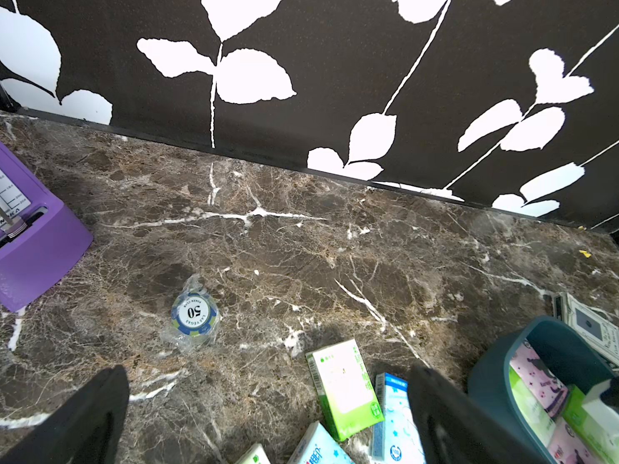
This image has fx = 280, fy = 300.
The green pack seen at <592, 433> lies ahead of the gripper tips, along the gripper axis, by 4 inches.
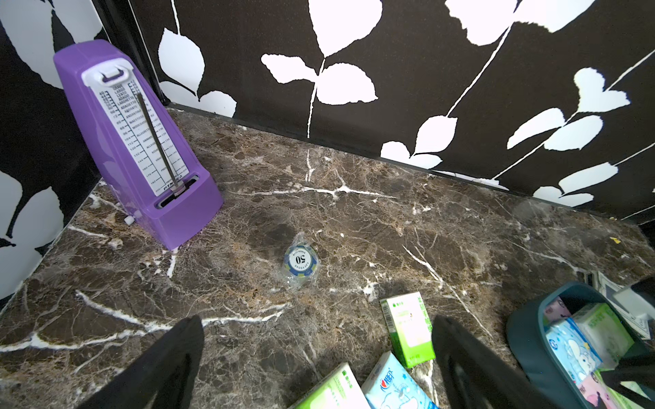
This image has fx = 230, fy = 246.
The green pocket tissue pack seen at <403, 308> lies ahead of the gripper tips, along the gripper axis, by 6 inches.
